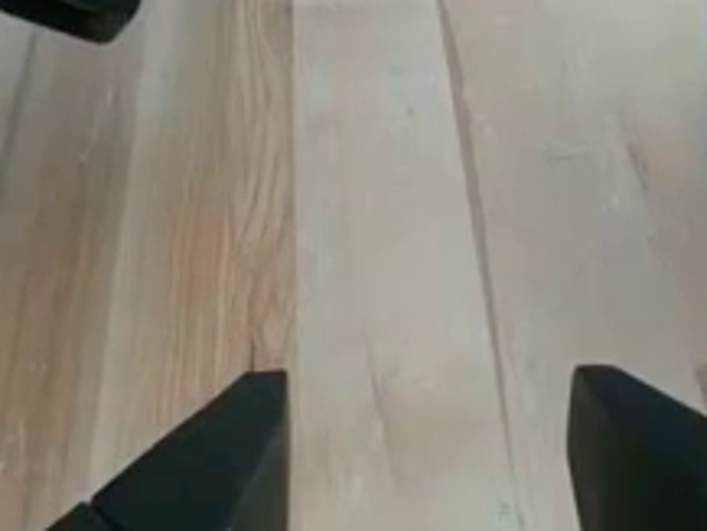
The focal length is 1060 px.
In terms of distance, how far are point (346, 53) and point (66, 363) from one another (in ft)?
0.42

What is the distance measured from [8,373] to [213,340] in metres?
0.05

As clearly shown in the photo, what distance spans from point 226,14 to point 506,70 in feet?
0.29

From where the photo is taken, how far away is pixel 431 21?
32.6 centimetres

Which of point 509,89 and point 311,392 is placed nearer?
point 311,392

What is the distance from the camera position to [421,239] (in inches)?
10.71

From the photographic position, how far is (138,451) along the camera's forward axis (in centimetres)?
23.4

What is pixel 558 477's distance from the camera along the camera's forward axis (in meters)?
0.23

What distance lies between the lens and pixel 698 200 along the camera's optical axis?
27.9cm

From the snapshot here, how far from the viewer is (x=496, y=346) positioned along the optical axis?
0.25m

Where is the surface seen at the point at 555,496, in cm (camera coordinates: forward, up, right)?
(22.6, -4.9, 4.3)

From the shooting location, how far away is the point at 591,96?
30.4 cm

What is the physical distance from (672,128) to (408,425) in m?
0.12

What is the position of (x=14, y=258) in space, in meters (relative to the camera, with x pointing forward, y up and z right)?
(0.269, 0.002, -0.087)

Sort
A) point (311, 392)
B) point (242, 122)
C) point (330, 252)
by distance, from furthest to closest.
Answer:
point (242, 122)
point (330, 252)
point (311, 392)

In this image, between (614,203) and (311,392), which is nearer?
(311,392)

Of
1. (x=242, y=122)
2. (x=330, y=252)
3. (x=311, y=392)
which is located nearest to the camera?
(x=311, y=392)

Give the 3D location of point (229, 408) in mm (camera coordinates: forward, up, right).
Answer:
(94, -13, -11)

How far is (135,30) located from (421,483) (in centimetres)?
17.5

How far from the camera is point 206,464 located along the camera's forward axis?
0.266 ft

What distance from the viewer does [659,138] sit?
293 mm

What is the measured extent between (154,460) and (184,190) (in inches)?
8.12
